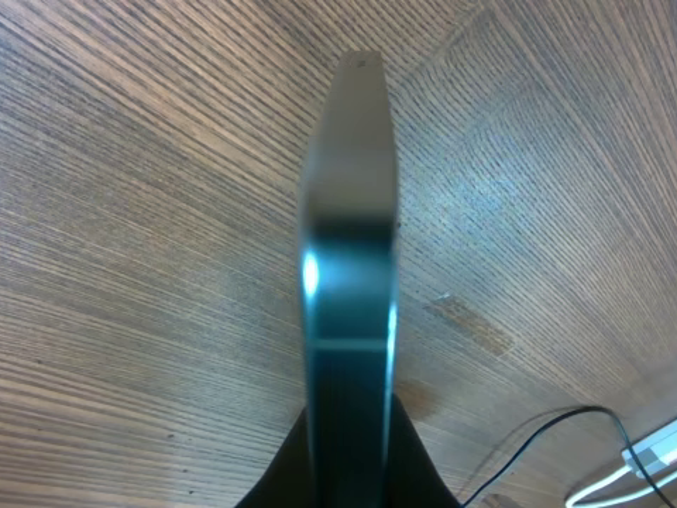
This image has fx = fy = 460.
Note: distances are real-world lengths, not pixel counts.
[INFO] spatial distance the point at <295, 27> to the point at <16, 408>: 8.1 in
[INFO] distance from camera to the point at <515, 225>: 8.7 in
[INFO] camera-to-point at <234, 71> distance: 5.7 in
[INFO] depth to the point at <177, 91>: 5.6 in
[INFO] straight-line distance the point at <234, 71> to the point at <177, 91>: 0.7 in
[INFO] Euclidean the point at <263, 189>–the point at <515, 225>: 4.9 in
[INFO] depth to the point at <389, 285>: 1.9 in
